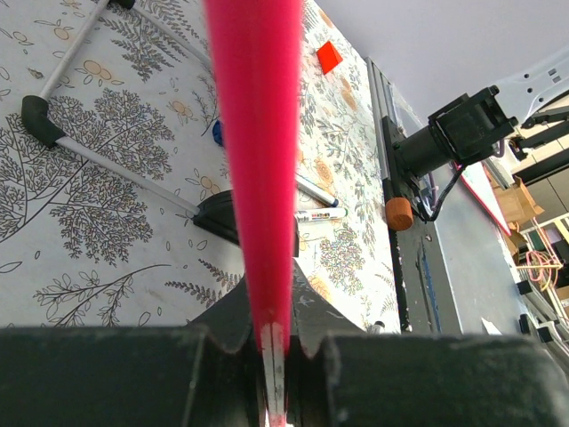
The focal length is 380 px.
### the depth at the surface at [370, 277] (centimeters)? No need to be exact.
36 cm.

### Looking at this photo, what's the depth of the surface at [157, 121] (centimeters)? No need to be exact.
25 cm.

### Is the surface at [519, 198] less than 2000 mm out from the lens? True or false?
False.

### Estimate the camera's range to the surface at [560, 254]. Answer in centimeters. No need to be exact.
380 cm.

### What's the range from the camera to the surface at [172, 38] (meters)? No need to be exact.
0.30 m.

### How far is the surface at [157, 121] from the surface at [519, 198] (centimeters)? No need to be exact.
357 cm.

